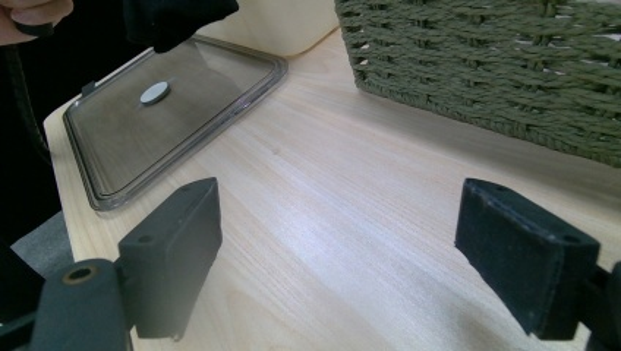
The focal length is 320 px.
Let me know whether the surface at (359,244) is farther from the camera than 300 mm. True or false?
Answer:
false
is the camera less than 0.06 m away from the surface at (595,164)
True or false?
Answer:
false
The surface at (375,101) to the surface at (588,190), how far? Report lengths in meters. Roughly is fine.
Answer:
It comes to 0.13 m.
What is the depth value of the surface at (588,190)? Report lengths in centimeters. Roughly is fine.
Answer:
Roughly 13 cm from the viewpoint.
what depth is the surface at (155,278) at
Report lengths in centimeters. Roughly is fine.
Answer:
Roughly 7 cm from the viewpoint.
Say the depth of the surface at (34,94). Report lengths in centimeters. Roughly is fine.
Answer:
Its depth is about 105 cm.
